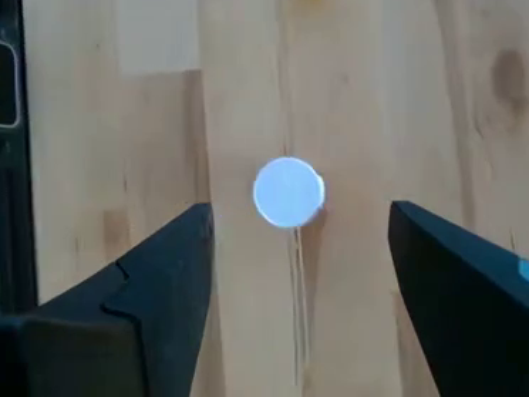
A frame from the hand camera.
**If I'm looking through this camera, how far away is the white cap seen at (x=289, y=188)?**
17.5 centimetres

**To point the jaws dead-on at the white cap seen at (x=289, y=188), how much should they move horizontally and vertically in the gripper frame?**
0.1 centimetres to the left and 2.3 centimetres down

